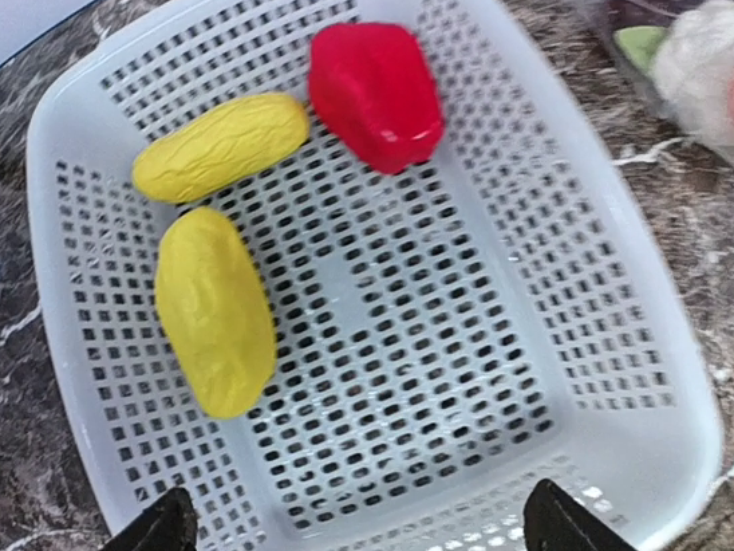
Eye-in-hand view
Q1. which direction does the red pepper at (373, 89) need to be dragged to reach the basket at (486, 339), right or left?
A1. Right.

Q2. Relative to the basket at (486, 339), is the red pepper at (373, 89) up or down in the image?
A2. Up.

